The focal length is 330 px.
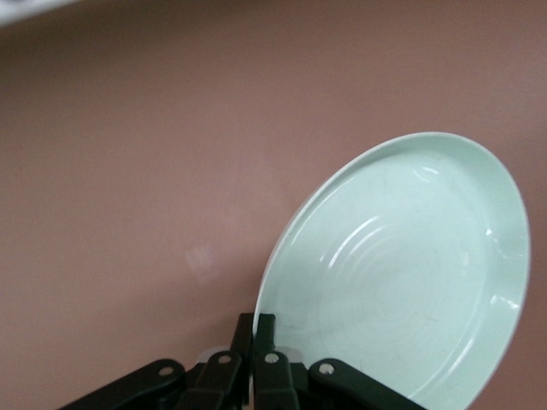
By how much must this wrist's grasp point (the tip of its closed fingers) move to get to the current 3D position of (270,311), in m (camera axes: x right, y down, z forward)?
(0.008, -0.012, -0.002)

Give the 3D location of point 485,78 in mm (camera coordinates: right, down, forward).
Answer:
(210, -131, 329)

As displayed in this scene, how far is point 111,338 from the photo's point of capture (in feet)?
0.953

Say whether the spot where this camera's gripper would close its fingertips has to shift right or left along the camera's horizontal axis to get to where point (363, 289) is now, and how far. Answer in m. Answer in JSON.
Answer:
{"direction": "right", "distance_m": 0.057}

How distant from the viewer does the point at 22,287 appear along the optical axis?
0.952 ft

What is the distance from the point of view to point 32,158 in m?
0.300

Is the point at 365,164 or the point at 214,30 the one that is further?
the point at 214,30

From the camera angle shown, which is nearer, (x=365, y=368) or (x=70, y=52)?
(x=365, y=368)

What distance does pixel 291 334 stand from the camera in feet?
0.548

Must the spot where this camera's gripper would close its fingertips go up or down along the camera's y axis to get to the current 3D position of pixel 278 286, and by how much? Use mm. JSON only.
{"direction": "up", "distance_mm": 24}

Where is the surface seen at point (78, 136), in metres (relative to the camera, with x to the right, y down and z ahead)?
(-0.183, -0.067, 0.303)

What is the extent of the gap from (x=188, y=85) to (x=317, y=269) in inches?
9.10

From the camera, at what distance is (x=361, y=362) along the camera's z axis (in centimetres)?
18.2

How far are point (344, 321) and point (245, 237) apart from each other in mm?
146

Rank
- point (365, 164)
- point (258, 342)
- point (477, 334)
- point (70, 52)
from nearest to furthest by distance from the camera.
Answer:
1. point (258, 342)
2. point (365, 164)
3. point (477, 334)
4. point (70, 52)

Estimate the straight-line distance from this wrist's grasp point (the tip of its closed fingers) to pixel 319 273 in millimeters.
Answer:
44

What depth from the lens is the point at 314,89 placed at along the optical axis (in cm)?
31.9

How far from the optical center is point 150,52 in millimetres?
314

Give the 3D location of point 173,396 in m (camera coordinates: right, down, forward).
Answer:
(-0.033, 0.061, 0.106)

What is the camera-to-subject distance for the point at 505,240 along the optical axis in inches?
7.55

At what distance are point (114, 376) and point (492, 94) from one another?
17.56 inches

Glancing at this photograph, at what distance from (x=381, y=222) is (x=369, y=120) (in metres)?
0.176

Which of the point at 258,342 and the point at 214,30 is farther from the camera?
the point at 214,30

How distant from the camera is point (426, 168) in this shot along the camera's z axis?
6.83 inches

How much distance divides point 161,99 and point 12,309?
0.752ft

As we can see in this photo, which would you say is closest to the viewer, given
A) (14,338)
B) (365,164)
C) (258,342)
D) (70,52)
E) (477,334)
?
(258,342)

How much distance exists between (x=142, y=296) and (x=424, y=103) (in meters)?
0.323
